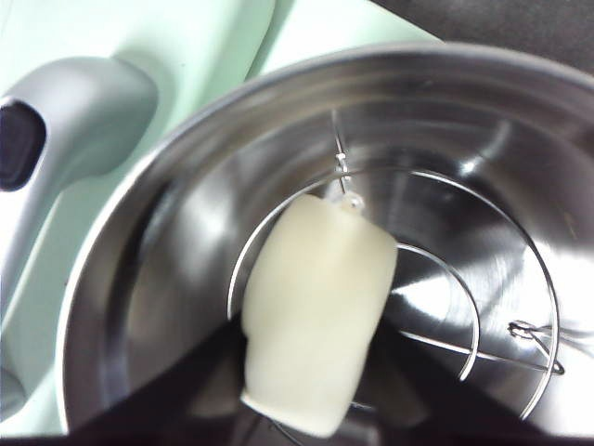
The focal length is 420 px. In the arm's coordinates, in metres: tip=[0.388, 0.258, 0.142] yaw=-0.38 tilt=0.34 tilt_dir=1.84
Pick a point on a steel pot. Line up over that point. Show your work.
Steel pot: pixel (176, 186)
Going straight down, the gripper lands at: (307, 322)
Error right in the image ≈ -0.027 m
Error up in the image ≈ 0.040 m
Image right, in the arm's axes = (cos(yaw), sin(yaw)) = (cos(-0.38), sin(-0.38)) = (0.929, -0.371)
Image up, in the arm's axes = (-sin(yaw), cos(yaw)) = (0.371, 0.929)
Move = error right * image right + error up * image up = -0.027 * (0.929, -0.371) + 0.040 * (0.371, 0.929) = (-0.010, 0.047) m
New position = tip + move = (0.388, 0.258) + (-0.010, 0.047) = (0.378, 0.305) m
Distance to move = sqrt((-0.010)^2 + 0.047^2) = 0.048 m
Lined up before moving (within 0.02 m)? 0.048 >= 0.02, so no
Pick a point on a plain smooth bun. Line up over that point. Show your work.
Plain smooth bun: pixel (316, 307)
Going straight down, the gripper lands at: (307, 322)
Error right in the image ≈ 0.007 m
Error up in the image ≈ 0.014 m
Image right, in the arm's axes = (cos(yaw), sin(yaw)) = (cos(-0.38), sin(-0.38)) = (0.929, -0.371)
Image up, in the arm's axes = (-sin(yaw), cos(yaw)) = (0.371, 0.929)
Move = error right * image right + error up * image up = 0.007 * (0.929, -0.371) + 0.014 * (0.371, 0.929) = (0.012, 0.010) m
New position = tip + move = (0.388, 0.258) + (0.012, 0.010) = (0.400, 0.268) m
Distance to move = sqrt(0.012^2 + 0.010^2) = 0.016 m
Lined up before moving (within 0.02 m)? 0.016 < 0.02, so yes
